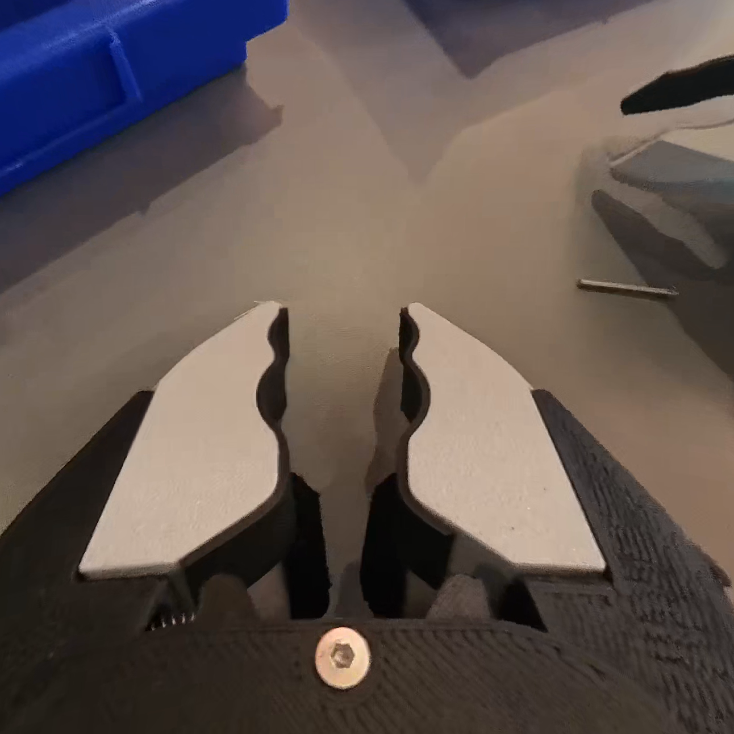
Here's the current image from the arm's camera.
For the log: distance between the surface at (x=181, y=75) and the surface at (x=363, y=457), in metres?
roughly 0.140 m
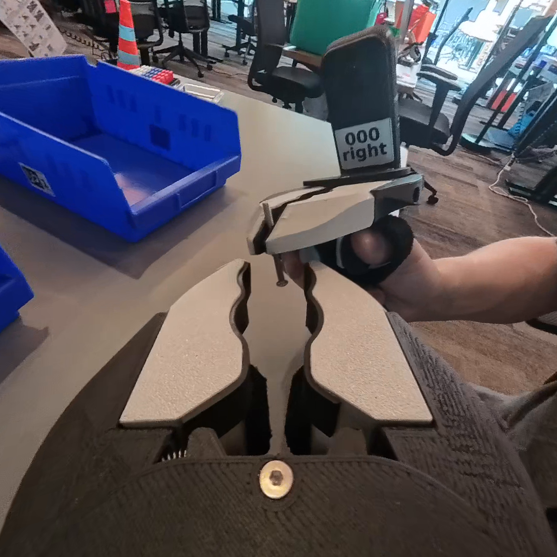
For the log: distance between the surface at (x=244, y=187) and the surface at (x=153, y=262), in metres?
roughly 0.208 m
